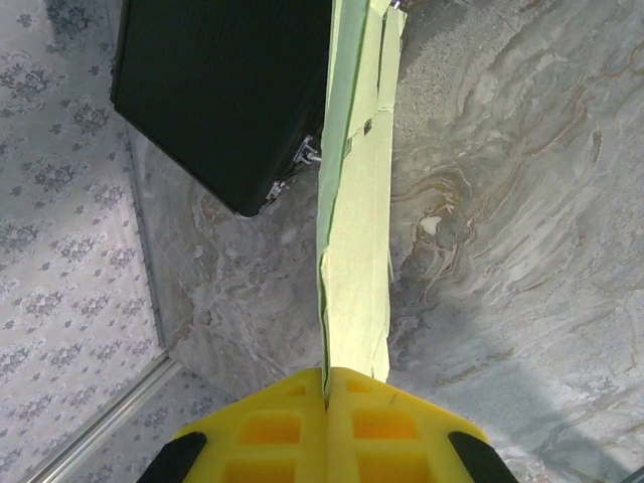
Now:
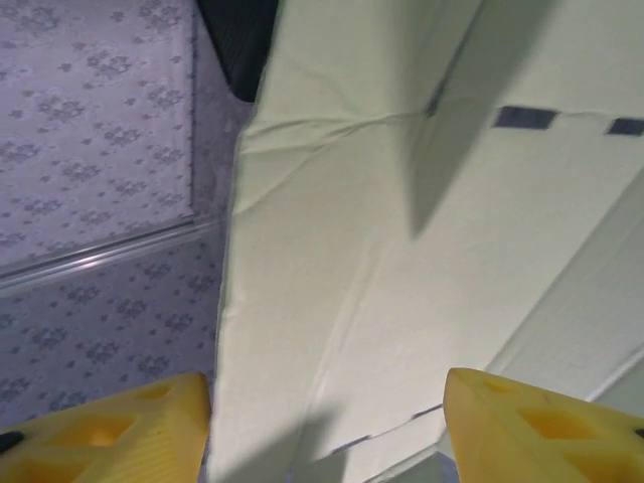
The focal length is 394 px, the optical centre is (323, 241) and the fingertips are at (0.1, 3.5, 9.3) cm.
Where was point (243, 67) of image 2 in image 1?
[243, 194]
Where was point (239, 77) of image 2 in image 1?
[241, 203]
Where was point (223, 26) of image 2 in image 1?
[211, 170]
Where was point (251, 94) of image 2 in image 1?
[257, 210]
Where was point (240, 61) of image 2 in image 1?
[240, 190]
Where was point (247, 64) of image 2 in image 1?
[246, 190]
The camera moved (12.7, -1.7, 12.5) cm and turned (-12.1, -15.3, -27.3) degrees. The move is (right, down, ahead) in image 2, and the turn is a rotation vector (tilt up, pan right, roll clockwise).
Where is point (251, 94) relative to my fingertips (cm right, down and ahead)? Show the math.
Same point in image 1: (257, 210)
Lens distortion: small
Without the rotation = (257, 210) rotated by (12.1, 15.3, 27.3) degrees = (402, 123)
Parallax in x = 402 - 251 = 151 px
Pixels from centre = 402 - 323 = 79 px
Depth = (focal length * move right - pixels from centre * move ahead) / parallax = (394 * 12.7 - 79 * 12.5) / 151 = (5003.8 - 987.5) / 151 = 4016.3 / 151 = 26.6 cm
Right of the camera = (x - centre x) * depth / focal length = (251 - 323) * 26.6 / 394 = -4.9 cm
Down from the camera = (y - centre y) * depth / focal length = (94 - 241) * 26.6 / 394 = -9.9 cm
Offset = (right, down, depth) - fingertips = (-4.9, -9.9, 26.6) - (0.1, 3.5, 9.3) = (-5.0, -13.4, 17.3) cm
If I closed now, would that point be between the fingertips? no
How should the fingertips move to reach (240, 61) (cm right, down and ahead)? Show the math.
Same point in image 1: (240, 190)
Lens distortion: small
Without the rotation = (240, 190) rotated by (12.1, 15.3, 27.3) degrees = (396, 96)
Parallax in x = 396 - 240 = 156 px
Pixels from centre = 396 - 323 = 73 px
Depth = (focal length * move right - pixels from centre * move ahead) / parallax = (394 * 12.7 - 73 * 12.5) / 156 = (5003.8 - 912.5) / 156 = 4091.3 / 156 = 26.2 cm
Right of the camera = (x - centre x) * depth / focal length = (240 - 323) * 26.2 / 394 = -5.5 cm
Down from the camera = (y - centre y) * depth / focal length = (61 - 241) * 26.2 / 394 = -12.0 cm
Offset = (right, down, depth) - fingertips = (-5.5, -12.0, 26.2) - (0.1, 3.5, 9.3) = (-5.6, -15.5, 16.9) cm
If I closed now, would that point be between the fingertips? no
